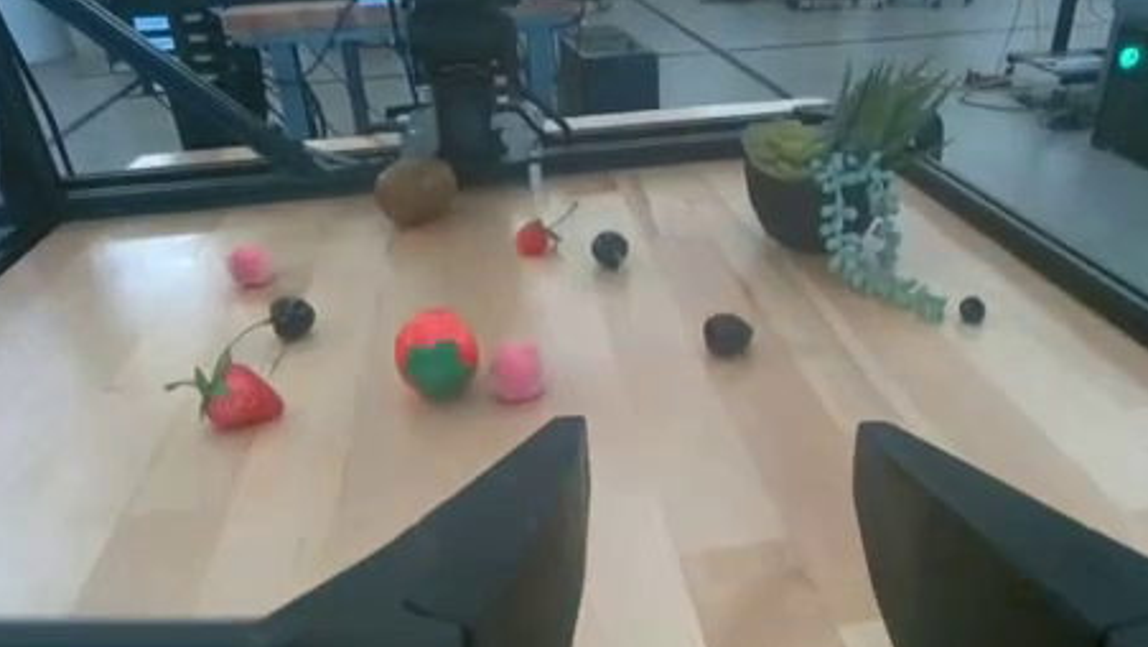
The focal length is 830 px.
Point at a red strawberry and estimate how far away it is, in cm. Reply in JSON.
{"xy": [240, 406], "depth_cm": 40.2}
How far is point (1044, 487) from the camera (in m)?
0.35
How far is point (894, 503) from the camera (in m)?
0.09
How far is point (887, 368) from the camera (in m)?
0.43
